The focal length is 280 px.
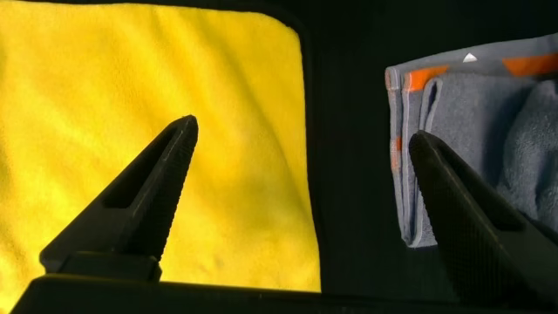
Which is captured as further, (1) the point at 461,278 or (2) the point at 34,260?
(2) the point at 34,260

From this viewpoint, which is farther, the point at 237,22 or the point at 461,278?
the point at 237,22

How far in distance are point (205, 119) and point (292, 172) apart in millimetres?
87

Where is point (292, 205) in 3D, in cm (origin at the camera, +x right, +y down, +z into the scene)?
(1.7, 4.4, 25.1)

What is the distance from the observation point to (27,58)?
20.3 centimetres

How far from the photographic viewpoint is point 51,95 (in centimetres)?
20.9

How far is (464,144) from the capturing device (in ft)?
0.805

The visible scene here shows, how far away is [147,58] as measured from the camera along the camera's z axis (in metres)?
0.217

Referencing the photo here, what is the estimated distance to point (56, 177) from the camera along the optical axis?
0.710ft

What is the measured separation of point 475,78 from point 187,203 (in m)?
0.269

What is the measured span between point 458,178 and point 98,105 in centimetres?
23.5

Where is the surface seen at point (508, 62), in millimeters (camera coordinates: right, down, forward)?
(208, -83, 246)

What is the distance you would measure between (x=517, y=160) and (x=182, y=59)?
0.292 metres

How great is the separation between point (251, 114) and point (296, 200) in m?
0.084

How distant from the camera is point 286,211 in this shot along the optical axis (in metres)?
0.250

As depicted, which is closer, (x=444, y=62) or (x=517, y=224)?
(x=517, y=224)

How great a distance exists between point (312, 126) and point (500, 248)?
0.608ft

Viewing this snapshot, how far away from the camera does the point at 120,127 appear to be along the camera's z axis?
220 mm

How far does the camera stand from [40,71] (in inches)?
8.08

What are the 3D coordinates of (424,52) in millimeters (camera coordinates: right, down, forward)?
(134, -92, 249)

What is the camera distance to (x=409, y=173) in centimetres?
24.5
